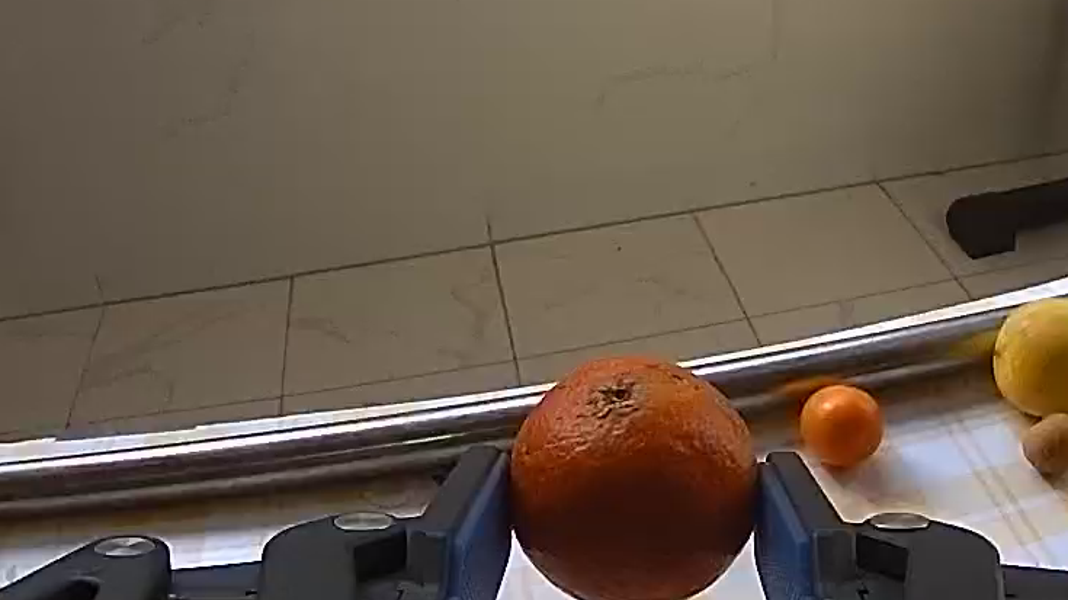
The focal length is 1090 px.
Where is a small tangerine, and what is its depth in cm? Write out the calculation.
Position in the image: (840, 423)
Endpoints: (809, 394), (872, 457)
Size in the image = √((872 − 809)² + (457 − 394)²) = 89 px
Physical size ≈ 3.8 cm
Distance from the camera = focal length × physical size ÷ size in the image = 1090 × 3.8 ÷ 89 = 46.5 cm
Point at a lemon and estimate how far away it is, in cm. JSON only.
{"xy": [1058, 355], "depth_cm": 43.9}
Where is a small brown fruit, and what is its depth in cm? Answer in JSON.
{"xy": [1055, 442], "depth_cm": 42.5}
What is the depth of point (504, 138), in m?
1.421
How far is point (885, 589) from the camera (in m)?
0.097
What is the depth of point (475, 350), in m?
1.309
